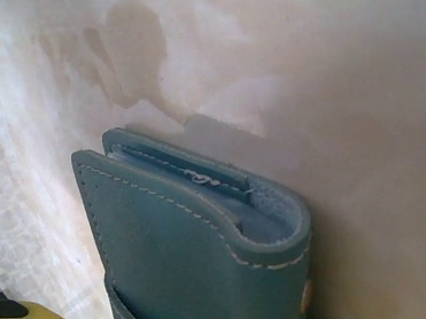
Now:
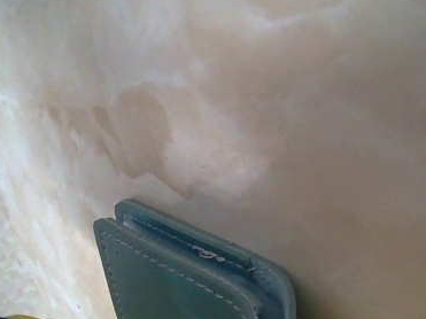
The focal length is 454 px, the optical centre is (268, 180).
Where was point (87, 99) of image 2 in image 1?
[78, 20]
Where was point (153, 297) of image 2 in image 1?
[143, 234]
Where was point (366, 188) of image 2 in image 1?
[392, 83]
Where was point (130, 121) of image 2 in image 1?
[122, 39]
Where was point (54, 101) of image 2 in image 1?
[45, 29]
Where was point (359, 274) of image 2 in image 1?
[380, 197]
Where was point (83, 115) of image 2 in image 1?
[74, 41]
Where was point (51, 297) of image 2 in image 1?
[52, 253]
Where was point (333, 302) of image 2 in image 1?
[347, 234]
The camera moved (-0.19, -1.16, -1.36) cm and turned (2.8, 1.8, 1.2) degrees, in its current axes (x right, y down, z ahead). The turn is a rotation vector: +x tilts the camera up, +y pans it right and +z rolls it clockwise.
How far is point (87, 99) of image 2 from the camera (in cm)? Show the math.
Same point in image 1: (78, 20)
Lens distortion: small
With the camera's turn undone = (78, 20) rotated by (-2.8, -1.8, -1.2) degrees = (61, 47)
Parallax in y = 47 - 99 = -52 px
Pixels from centre = 47 - 180 = -133 px
Depth = (focal length * move down - pixels from centre * move ahead) / parallax = (454 * (-1.16) - (-133) * (-1.36)) / (-52) = (-526.64 - 180.88) / (-52) = -707.52 / (-52) = 13.6 cm
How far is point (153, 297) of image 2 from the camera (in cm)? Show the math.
Same point in image 1: (143, 234)
Lens distortion: small
With the camera's turn undone = (143, 234) rotated by (-2.8, -1.8, -1.2) degrees = (128, 260)
Parallax in y = 260 - 297 = -37 px
Pixels from centre = 260 - 180 = 80 px
Depth = (focal length * move down - pixels from centre * move ahead) / parallax = (454 * (-1.16) - 80 * (-1.36)) / (-37) = (-526.64 - (-108.8)) / (-37) = -417.84 / (-37) = 11.3 cm
